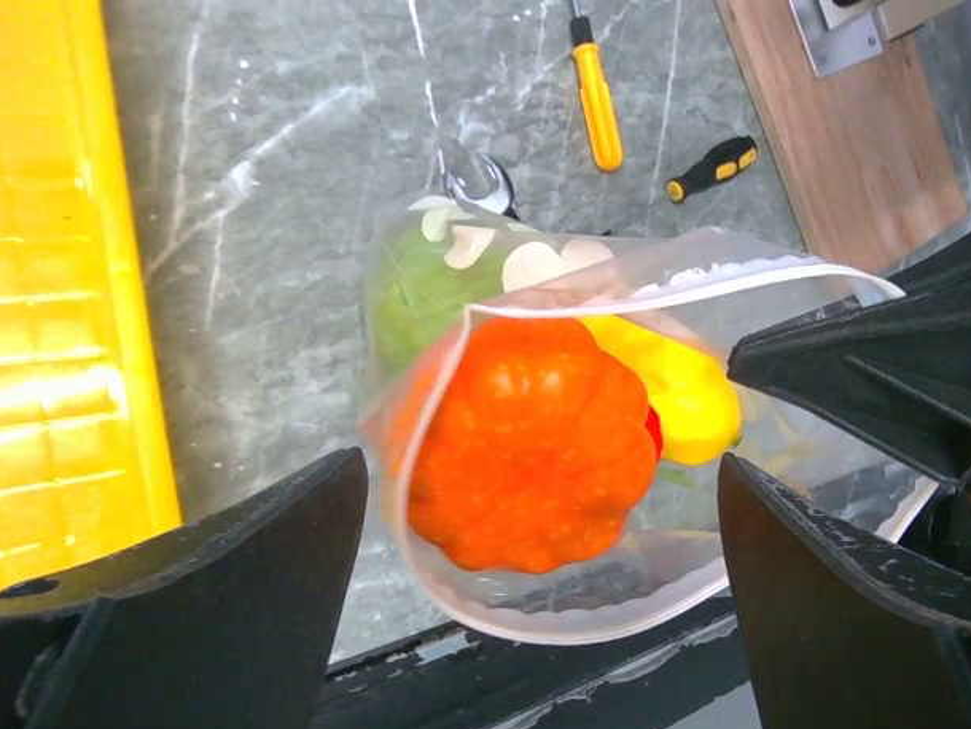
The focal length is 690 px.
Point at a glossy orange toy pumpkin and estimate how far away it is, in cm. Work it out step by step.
Pixel: (535, 457)
Opposite edges: (487, 568), (593, 338)
Size in the image = sqrt((593 - 487)^2 + (568 - 338)^2) = 253 px
True size ≈ 7.4 cm
Depth = focal length * true size / size in the image = 690 * 7.4 / 253 = 20.2 cm
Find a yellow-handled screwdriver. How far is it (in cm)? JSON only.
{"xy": [597, 104], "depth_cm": 45.1}
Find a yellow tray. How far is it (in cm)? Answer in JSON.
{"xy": [34, 473], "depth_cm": 30.4}
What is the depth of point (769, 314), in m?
0.227
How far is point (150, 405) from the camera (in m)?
0.276
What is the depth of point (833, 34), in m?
0.568
